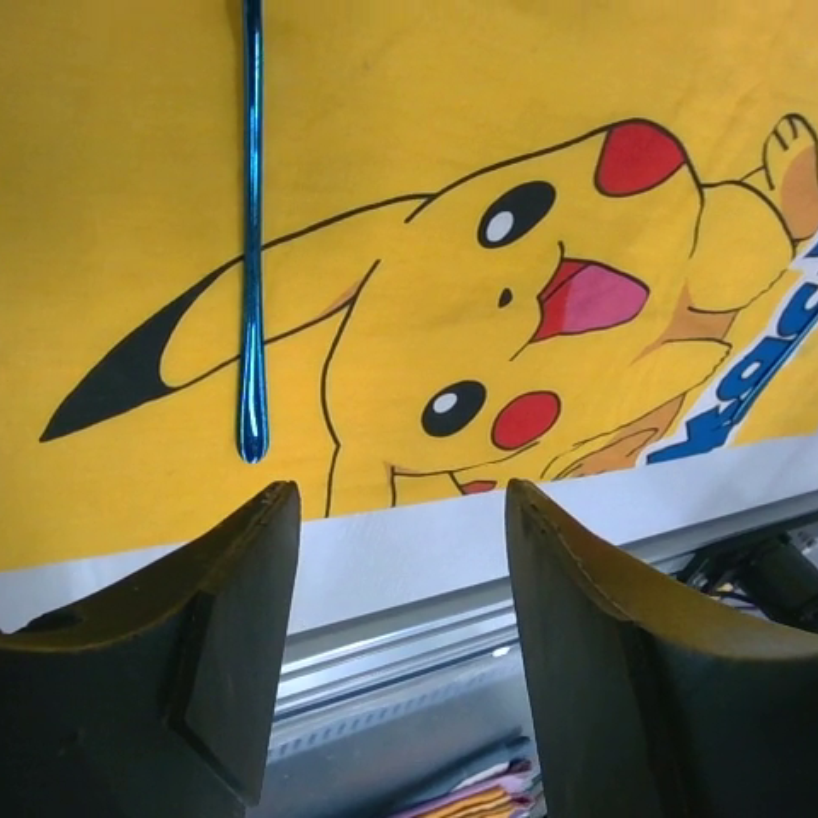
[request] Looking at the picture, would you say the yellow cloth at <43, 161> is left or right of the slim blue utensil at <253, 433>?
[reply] left
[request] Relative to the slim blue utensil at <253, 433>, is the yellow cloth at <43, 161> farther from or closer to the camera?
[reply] closer
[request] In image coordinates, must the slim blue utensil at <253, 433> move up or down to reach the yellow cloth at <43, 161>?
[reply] up
